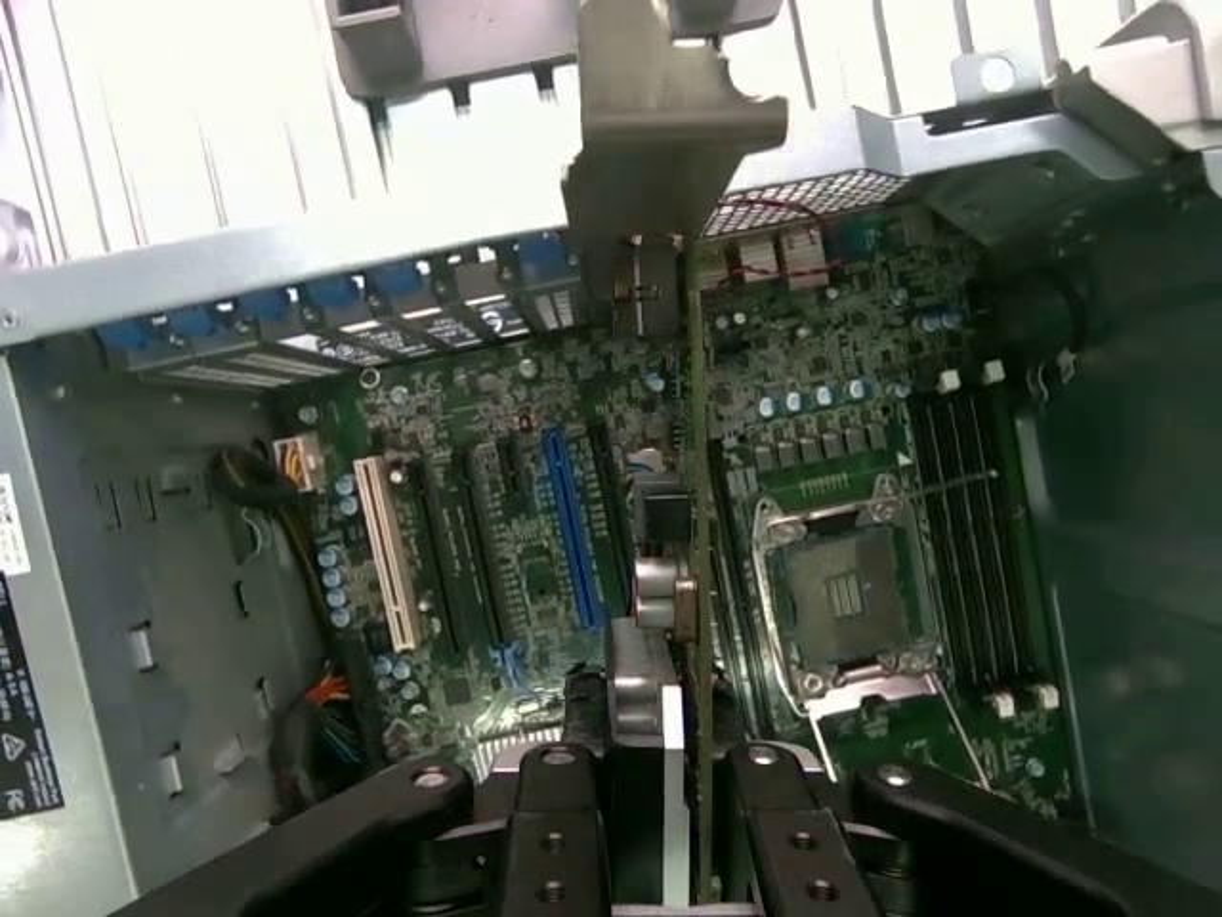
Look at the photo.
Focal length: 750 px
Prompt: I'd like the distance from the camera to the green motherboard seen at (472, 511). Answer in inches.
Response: 13 in

